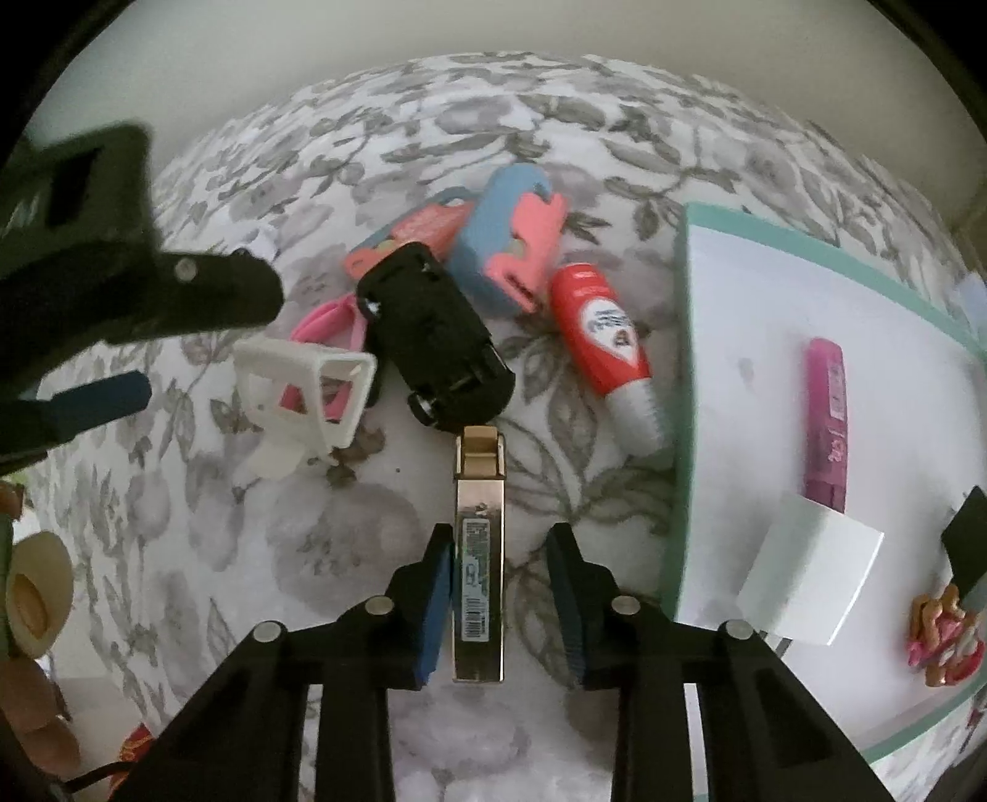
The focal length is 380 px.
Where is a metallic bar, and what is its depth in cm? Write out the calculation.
Pixel: (478, 583)
Opposite edges: (455, 553), (502, 554)
Size in the image = √((502 - 455)² + (554 - 553)²) = 47 px
Real size ≈ 1.4 cm
Distance from the camera = focal length × real size / size in the image = 380 × 1.4 / 47 = 11.3 cm
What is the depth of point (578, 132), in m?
0.183
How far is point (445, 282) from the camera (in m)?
0.125
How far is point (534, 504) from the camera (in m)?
0.129
